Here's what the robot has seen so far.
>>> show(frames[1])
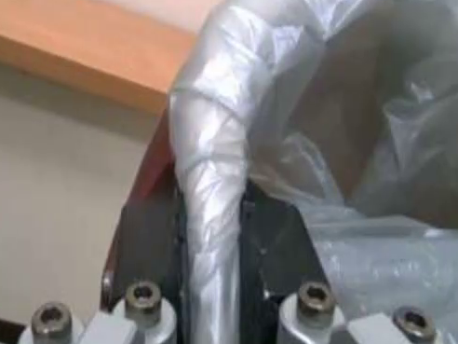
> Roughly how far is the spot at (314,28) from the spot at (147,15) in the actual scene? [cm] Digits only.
50.5
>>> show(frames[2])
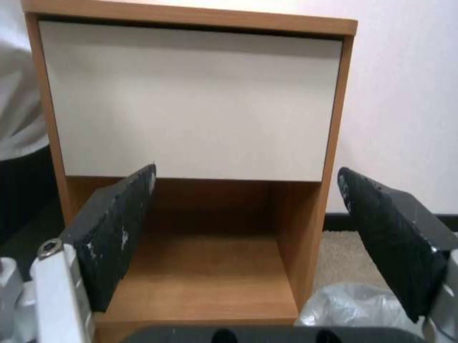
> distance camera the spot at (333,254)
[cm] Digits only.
67.7
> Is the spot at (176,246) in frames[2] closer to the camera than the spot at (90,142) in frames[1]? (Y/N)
N
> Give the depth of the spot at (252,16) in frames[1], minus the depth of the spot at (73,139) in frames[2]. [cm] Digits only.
-18.3
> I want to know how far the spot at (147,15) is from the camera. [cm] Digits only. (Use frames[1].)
59.2
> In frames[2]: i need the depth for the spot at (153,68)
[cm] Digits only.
28.0
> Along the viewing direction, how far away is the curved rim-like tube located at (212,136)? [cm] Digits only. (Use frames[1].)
10.8
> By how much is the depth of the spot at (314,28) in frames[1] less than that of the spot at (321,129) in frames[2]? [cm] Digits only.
19.4
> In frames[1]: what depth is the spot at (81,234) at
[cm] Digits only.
30.8
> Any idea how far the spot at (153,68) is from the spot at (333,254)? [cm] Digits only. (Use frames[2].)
62.8
